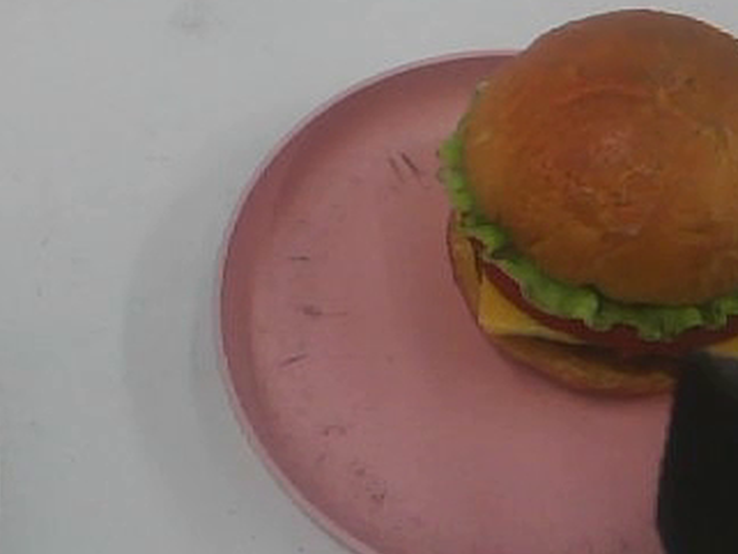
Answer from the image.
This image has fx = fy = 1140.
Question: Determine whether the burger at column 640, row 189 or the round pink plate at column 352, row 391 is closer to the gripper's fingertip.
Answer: burger

